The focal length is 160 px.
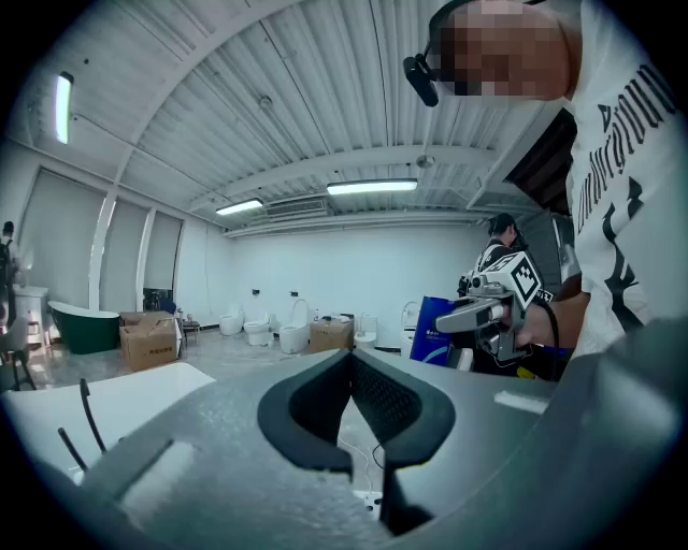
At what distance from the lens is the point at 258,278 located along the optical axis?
386.9 cm

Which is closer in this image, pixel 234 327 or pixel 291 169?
pixel 291 169

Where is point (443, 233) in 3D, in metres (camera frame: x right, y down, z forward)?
(2.033, -0.756, 3.057)

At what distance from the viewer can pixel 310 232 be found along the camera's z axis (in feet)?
12.146

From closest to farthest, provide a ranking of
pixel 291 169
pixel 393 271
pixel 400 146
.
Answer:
pixel 400 146 < pixel 291 169 < pixel 393 271

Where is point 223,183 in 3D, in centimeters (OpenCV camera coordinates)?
(-217.9, -153.5, 225.8)

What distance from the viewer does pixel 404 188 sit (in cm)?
198.7

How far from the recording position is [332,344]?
96.17 inches

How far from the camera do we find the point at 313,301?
11.354ft

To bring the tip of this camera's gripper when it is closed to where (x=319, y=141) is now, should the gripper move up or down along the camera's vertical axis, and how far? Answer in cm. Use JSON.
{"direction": "up", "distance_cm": 160.6}

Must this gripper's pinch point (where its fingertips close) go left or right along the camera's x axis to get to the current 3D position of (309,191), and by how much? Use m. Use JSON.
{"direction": "left", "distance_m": 0.676}

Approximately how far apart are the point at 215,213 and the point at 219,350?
322.6 centimetres

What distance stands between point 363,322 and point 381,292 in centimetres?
72.2

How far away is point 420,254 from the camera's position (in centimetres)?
311.2

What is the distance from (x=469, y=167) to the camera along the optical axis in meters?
1.757

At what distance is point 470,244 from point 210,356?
534.5 centimetres

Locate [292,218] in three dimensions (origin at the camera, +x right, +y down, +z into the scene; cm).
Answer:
(-112.6, -108.2, 324.8)

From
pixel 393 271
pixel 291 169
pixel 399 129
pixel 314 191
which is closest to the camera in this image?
pixel 399 129

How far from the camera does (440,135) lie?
4.584 ft

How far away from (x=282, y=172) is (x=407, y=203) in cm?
231.8

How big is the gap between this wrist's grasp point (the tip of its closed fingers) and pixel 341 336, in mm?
2527

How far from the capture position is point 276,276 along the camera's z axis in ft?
12.310

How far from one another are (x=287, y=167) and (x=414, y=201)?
2.359m

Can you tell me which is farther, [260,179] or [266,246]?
[266,246]

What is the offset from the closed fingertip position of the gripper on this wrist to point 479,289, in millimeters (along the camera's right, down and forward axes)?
(223, -19, 123)

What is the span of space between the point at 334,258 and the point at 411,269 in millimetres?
1608

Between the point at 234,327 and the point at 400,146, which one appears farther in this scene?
the point at 234,327
